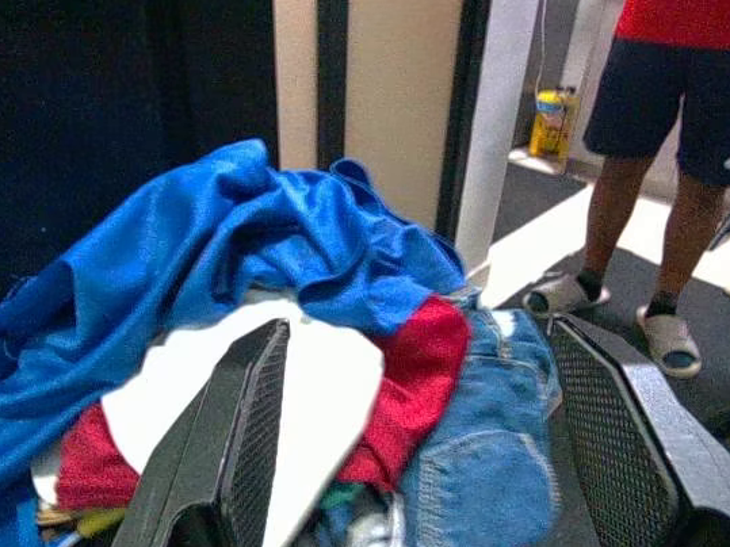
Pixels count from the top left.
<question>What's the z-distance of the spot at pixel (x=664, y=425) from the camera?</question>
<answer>75 millimetres</answer>
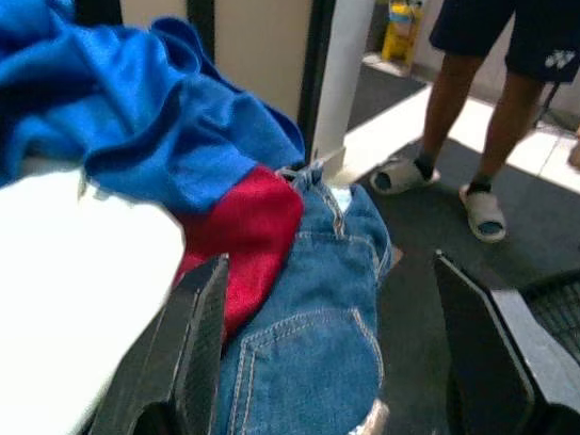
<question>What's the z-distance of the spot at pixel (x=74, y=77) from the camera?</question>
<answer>199 millimetres</answer>
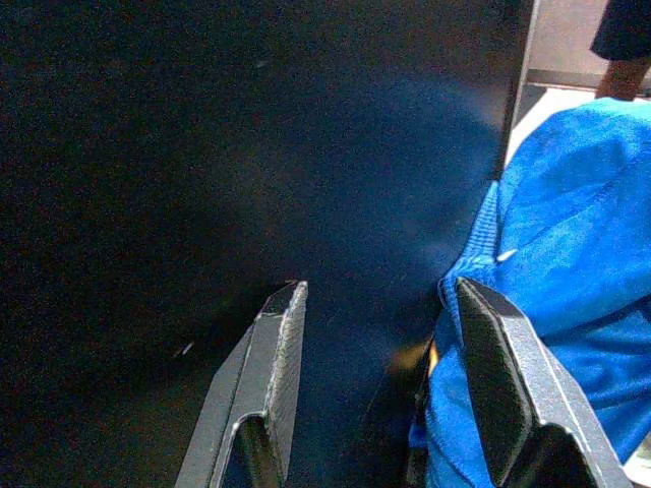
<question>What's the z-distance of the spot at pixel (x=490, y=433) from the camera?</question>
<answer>81 millimetres</answer>
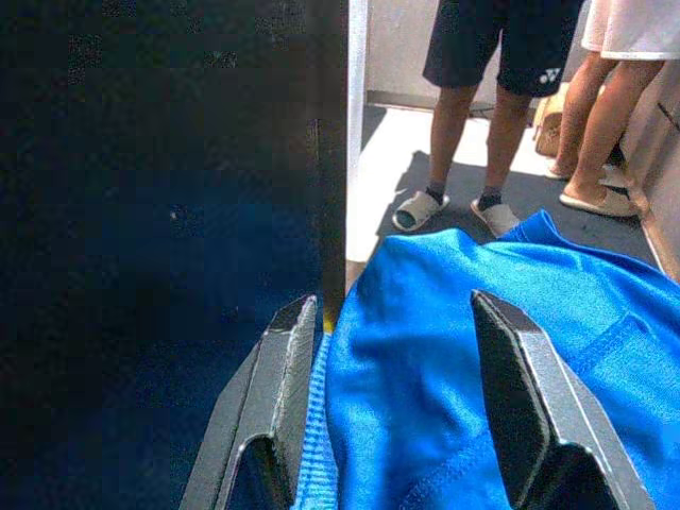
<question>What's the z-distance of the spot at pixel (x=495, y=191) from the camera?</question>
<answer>1362 millimetres</answer>
